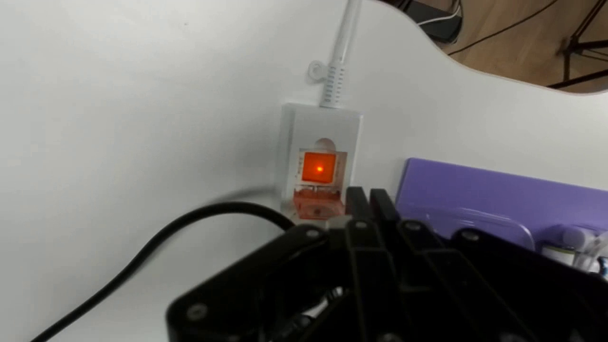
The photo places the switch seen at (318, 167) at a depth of 252 mm.
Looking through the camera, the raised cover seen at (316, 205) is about 244 mm away.
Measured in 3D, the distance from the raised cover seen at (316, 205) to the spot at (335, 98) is 79 mm.
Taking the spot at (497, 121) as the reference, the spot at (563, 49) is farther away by 874 mm.
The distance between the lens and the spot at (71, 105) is 221 mm.
